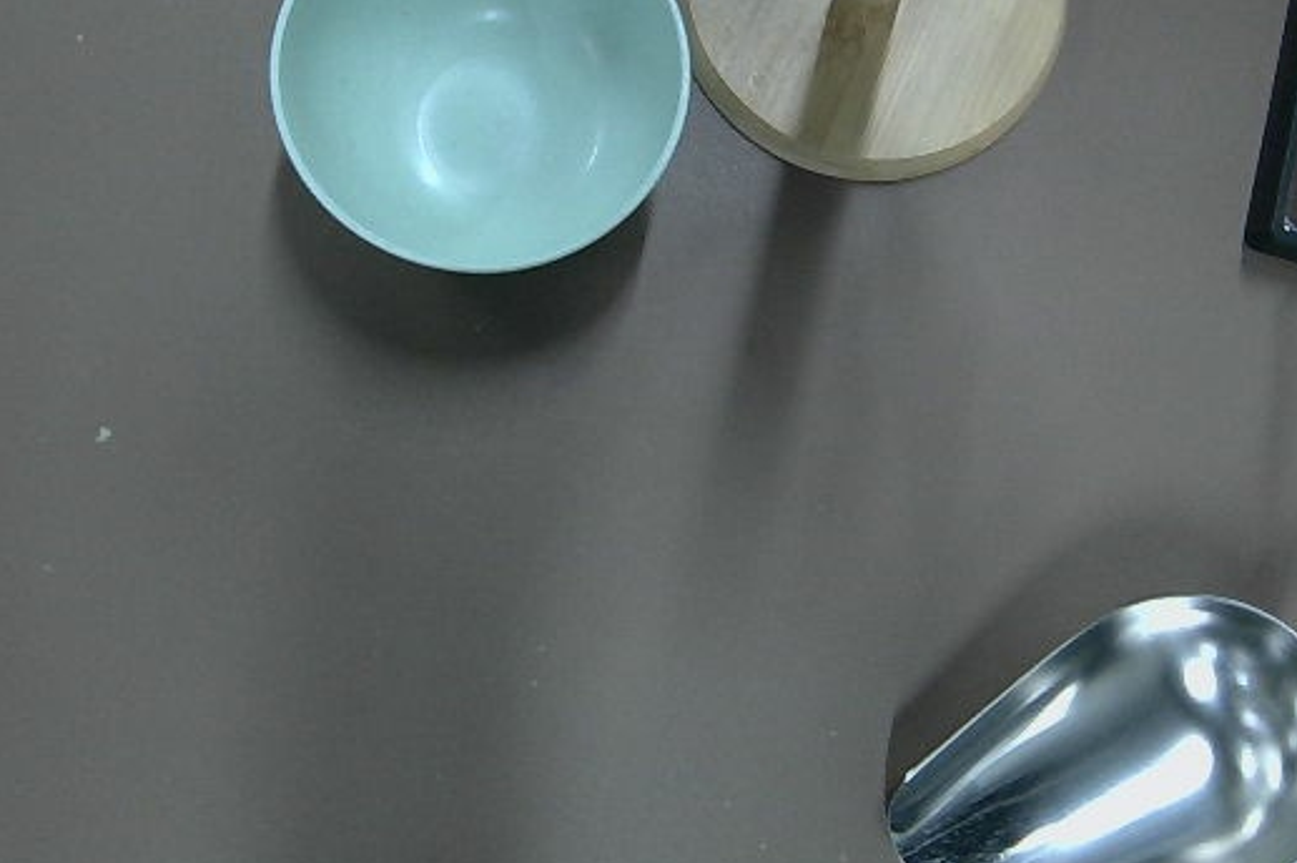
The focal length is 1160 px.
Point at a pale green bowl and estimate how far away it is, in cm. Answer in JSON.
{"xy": [477, 56], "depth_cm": 41.9}
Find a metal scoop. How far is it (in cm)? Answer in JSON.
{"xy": [1165, 763], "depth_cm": 39.0}
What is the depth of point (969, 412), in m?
0.421
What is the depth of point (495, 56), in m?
0.420
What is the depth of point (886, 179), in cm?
42.9
